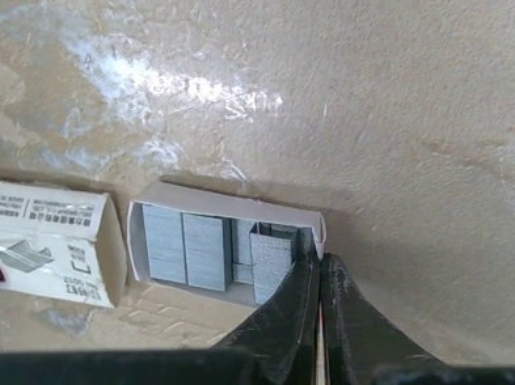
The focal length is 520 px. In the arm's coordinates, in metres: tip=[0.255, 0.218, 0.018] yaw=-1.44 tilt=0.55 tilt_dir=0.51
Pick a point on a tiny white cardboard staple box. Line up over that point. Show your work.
Tiny white cardboard staple box: pixel (55, 242)
Going straight down, the gripper lands at: (328, 252)
Offset right in the picture ≈ -0.080 m
Offset up in the picture ≈ 0.004 m
Picture right, in the arm's axes = (cos(yaw), sin(yaw)) = (cos(-1.44), sin(-1.44)) = (0.130, -0.991)
Picture up, in the arm's axes = (-sin(yaw), cos(yaw)) = (0.991, 0.130)
Move = offset right × picture right + offset up × picture up = -0.080 × (0.130, -0.991) + 0.004 × (0.991, 0.130) = (-0.006, 0.080) m
Goal = tip + move = (0.255, 0.218) + (-0.006, 0.080) = (0.249, 0.298) m
Length of the move = √((-0.006)² + 0.080²) = 0.080 m
Lined up before moving (within 0.02 m)? 0.080 ≥ 0.02, so no
